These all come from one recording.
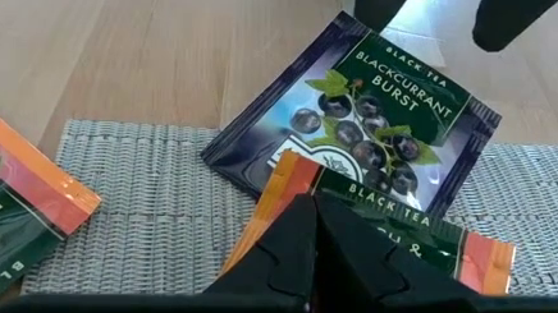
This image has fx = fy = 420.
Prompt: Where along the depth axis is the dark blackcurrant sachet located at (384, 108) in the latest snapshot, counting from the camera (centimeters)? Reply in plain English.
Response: Measured from the camera, the dark blackcurrant sachet located at (384, 108) in the latest snapshot is 13.0 cm away.

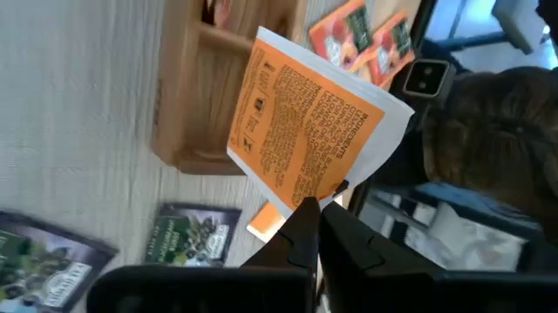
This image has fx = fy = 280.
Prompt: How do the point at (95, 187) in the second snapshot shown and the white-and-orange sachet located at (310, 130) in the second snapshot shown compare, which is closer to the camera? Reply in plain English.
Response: Of the point at (95, 187) in the second snapshot shown and the white-and-orange sachet located at (310, 130) in the second snapshot shown, the one in front from the camera's view is the white-and-orange sachet located at (310, 130) in the second snapshot shown.

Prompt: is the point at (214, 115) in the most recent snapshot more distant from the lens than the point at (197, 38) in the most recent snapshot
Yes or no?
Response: yes

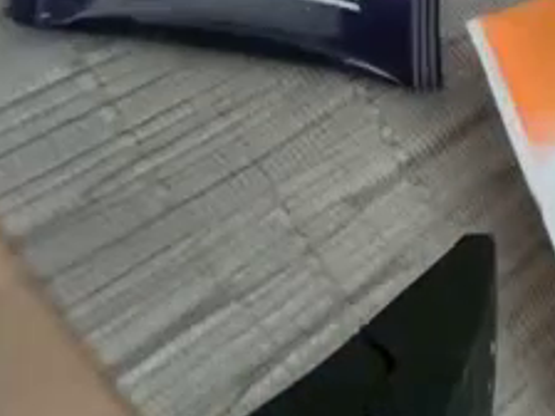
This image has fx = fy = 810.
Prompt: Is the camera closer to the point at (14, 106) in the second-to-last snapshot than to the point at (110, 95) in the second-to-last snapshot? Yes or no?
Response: yes

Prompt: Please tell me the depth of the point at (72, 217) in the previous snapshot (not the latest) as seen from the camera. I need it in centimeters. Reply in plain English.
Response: The range from the camera to the point at (72, 217) in the previous snapshot (not the latest) is 18.1 cm.

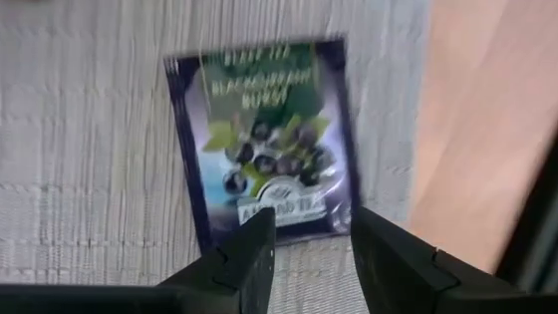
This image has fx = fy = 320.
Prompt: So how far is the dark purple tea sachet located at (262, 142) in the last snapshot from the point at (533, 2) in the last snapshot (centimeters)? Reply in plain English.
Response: The 3D distance between the dark purple tea sachet located at (262, 142) in the last snapshot and the point at (533, 2) in the last snapshot comes to 15.7 cm.

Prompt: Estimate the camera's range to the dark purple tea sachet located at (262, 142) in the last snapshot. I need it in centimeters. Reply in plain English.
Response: From where the picture was taken, the dark purple tea sachet located at (262, 142) in the last snapshot is about 12.2 cm away.

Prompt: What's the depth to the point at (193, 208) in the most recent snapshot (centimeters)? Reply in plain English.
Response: The estimated depth of the point at (193, 208) in the most recent snapshot from the camera is 12.5 cm.

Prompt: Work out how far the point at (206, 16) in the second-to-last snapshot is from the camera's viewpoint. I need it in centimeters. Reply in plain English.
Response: The point at (206, 16) in the second-to-last snapshot sits 11.9 cm from the camera.

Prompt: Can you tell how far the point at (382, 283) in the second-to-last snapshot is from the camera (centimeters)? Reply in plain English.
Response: The depth at the point at (382, 283) in the second-to-last snapshot is 13.3 cm.

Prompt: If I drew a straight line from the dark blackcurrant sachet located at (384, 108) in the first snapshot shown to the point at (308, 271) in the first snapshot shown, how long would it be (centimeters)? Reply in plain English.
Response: A straight line from the dark blackcurrant sachet located at (384, 108) in the first snapshot shown to the point at (308, 271) in the first snapshot shown would be 7.9 cm long.

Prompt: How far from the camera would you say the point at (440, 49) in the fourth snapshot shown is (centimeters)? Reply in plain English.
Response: The point at (440, 49) in the fourth snapshot shown has a depth from the camera of 15.4 cm.

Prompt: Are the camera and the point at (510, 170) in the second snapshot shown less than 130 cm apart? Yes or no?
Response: yes

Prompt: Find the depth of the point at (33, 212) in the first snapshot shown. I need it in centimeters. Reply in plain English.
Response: In camera coordinates, the point at (33, 212) in the first snapshot shown has a depth of 9.4 cm.

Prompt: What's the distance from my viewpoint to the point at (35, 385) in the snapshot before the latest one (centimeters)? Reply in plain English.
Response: The point at (35, 385) in the snapshot before the latest one has a depth from the camera of 11.3 cm.

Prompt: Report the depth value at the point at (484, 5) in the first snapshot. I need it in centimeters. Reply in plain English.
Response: The depth at the point at (484, 5) in the first snapshot is 11.5 cm.

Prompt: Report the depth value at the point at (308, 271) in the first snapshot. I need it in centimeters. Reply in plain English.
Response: Seen from the camera, the point at (308, 271) in the first snapshot lies at a depth of 6.5 cm.

